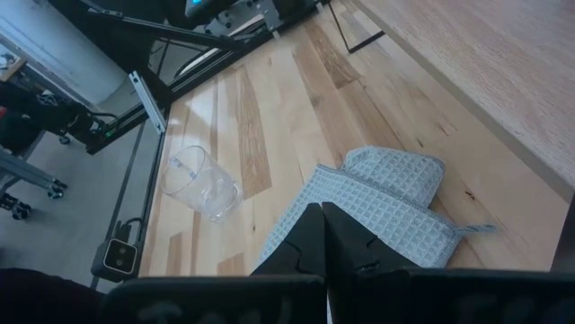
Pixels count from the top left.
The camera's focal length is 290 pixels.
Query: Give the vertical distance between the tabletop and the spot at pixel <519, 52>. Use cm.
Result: Its height is 14.8cm.
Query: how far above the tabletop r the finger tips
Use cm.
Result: The drop is 17.9cm.
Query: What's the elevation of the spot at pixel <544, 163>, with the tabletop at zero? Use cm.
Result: It's 14.6cm up.
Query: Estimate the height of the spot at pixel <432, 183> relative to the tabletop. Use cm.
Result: Its height is 2.1cm.
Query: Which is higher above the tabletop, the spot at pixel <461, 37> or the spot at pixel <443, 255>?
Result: The spot at pixel <461, 37> is higher.
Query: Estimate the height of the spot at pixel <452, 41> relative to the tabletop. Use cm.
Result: Its height is 14.7cm.
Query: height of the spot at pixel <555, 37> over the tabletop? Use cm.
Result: Its height is 14.8cm.
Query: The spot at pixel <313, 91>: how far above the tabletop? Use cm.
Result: It's 0.0cm up.
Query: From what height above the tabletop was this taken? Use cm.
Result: The camera is at 26.8cm.
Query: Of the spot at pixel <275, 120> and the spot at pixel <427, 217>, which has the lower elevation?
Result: It's the spot at pixel <275, 120>.
